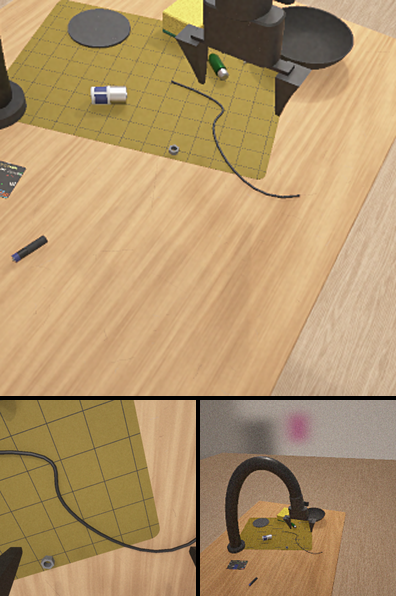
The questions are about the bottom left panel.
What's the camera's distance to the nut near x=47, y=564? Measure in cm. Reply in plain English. The range from the camera to the nut near x=47, y=564 is 21.4 cm.
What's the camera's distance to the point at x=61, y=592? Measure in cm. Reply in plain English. The range from the camera to the point at x=61, y=592 is 23.5 cm.
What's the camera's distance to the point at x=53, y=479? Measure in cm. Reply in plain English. The range from the camera to the point at x=53, y=479 is 17.9 cm.
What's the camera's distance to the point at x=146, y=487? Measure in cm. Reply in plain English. The range from the camera to the point at x=146, y=487 is 19.2 cm.
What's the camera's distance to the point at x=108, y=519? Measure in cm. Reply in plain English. The range from the camera to the point at x=108, y=519 is 20.2 cm.
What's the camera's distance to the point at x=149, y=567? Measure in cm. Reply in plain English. The range from the camera to the point at x=149, y=567 is 23.3 cm.
